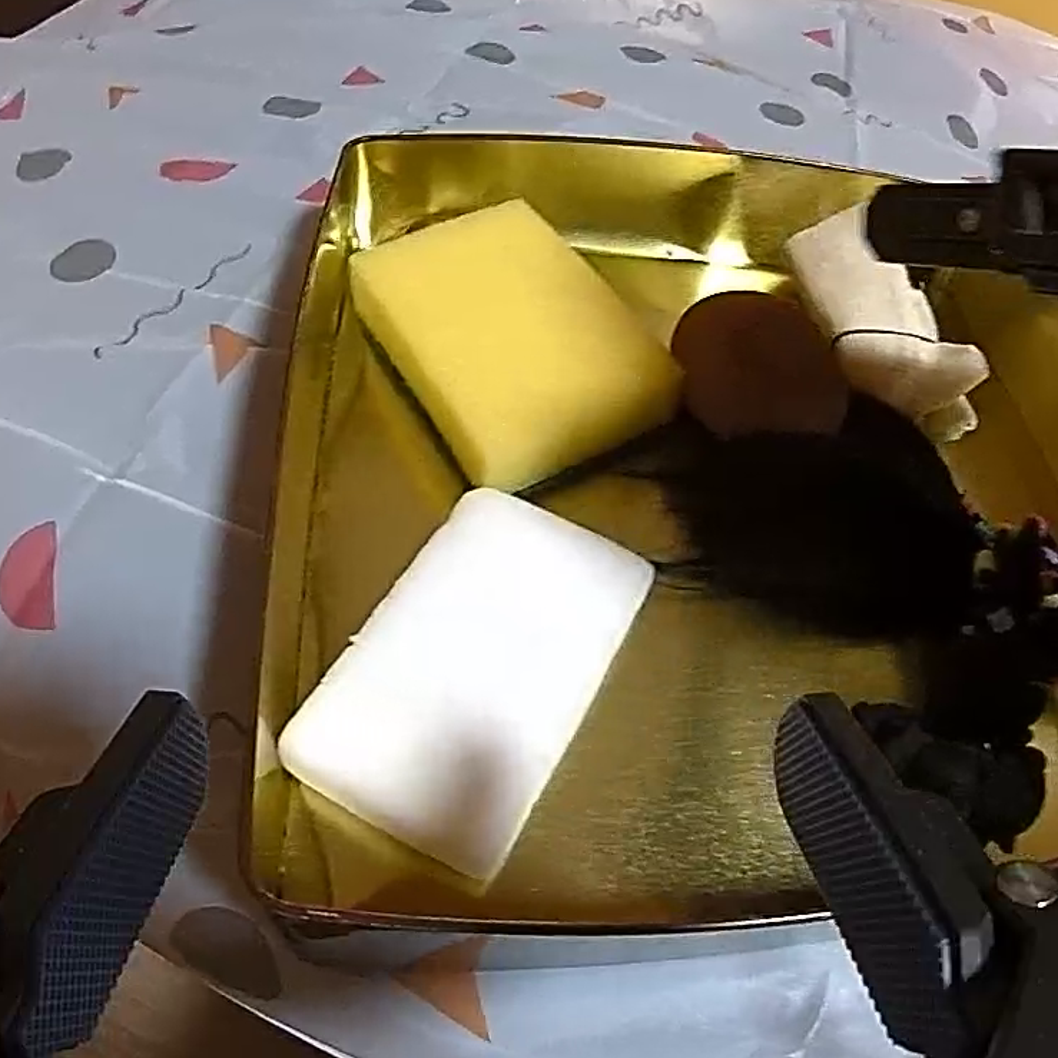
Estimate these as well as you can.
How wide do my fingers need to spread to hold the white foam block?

approximately 5.6 cm

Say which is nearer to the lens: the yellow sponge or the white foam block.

the white foam block

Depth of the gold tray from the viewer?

approximately 20.0 cm

